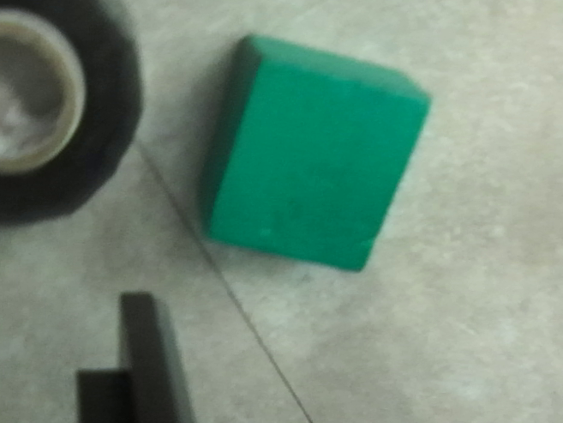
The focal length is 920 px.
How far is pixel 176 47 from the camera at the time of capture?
0.691ft

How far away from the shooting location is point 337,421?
25.3 centimetres

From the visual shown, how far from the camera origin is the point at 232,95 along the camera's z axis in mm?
205

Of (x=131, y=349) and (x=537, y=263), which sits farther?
(x=537, y=263)

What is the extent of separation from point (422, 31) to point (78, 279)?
0.321 feet

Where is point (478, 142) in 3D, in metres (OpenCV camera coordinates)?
(0.044, -0.015, 0.229)

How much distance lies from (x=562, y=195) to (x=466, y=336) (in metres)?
0.041

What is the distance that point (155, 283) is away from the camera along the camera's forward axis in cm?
23.1

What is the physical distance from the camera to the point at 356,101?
0.633 ft

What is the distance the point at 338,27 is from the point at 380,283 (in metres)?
0.064

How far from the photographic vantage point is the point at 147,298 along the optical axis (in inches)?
5.46

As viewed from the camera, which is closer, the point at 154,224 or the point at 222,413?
the point at 154,224

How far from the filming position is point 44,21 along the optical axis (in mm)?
175

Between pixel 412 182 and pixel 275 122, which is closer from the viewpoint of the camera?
pixel 275 122

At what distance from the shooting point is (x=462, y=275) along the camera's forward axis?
241 millimetres

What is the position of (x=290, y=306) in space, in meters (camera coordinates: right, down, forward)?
(0.002, 0.024, 0.238)

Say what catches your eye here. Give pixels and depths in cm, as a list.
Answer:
- green block (316, 154): 19.5 cm

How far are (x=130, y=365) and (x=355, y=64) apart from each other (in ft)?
0.356
